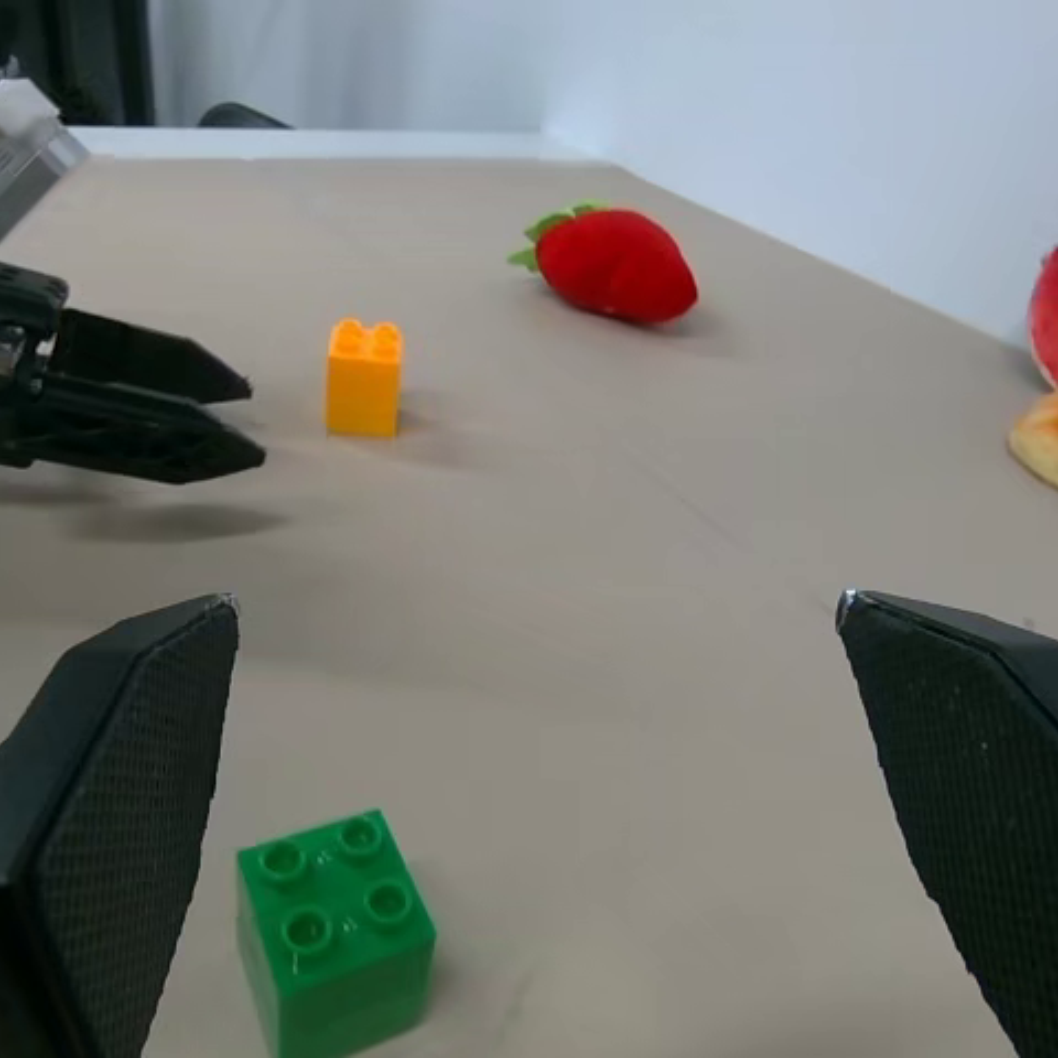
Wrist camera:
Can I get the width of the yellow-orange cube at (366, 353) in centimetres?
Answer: 2.9 cm
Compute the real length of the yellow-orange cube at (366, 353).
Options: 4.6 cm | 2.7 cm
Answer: 4.6 cm
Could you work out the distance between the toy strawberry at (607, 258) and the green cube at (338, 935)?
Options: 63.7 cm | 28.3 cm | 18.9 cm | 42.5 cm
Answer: 42.5 cm
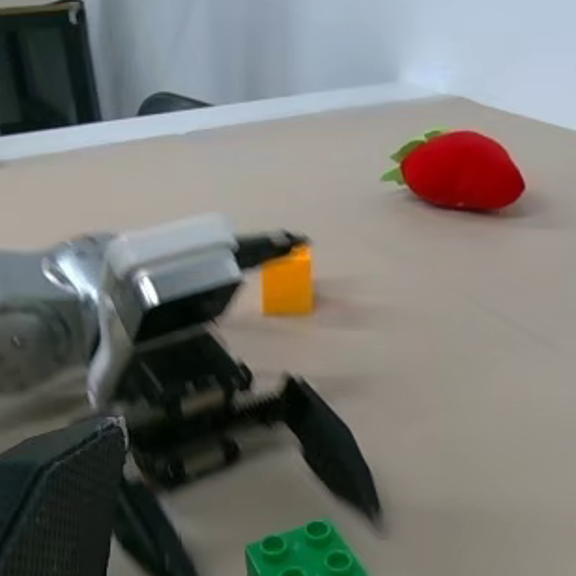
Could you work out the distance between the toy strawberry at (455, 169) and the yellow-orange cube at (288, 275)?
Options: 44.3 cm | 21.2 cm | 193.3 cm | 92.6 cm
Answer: 21.2 cm
